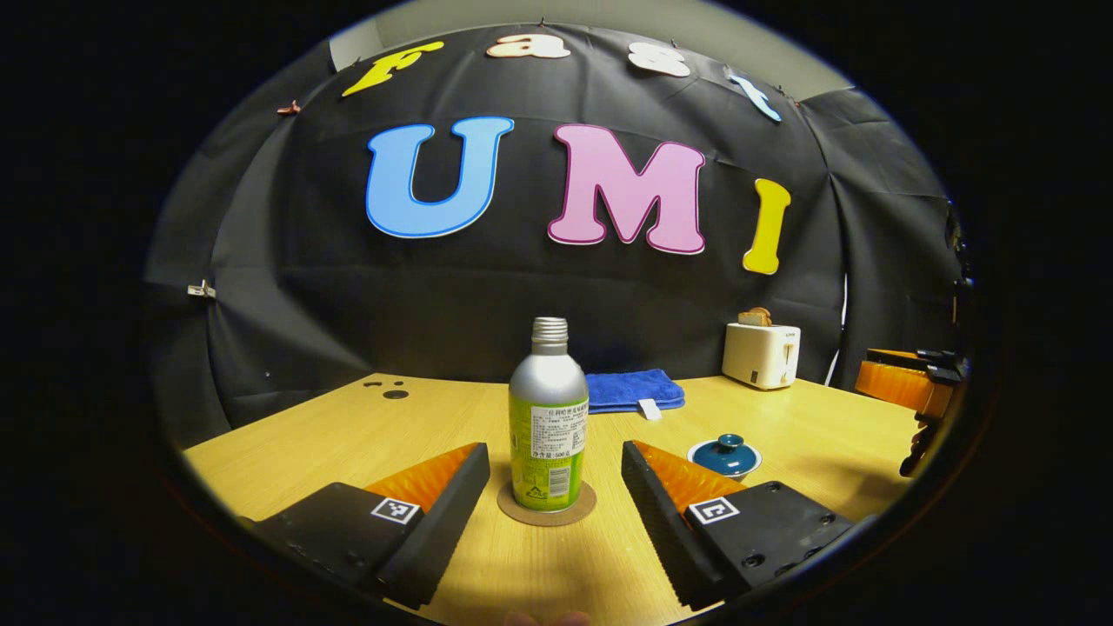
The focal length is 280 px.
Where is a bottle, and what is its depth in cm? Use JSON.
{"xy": [546, 381], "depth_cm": 18.3}
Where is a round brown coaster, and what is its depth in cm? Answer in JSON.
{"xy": [574, 514], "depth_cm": 19.2}
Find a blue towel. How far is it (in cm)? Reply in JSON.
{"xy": [616, 389], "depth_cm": 50.9}
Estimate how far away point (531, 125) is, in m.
0.46
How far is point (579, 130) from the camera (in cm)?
46.6
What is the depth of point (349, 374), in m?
0.53
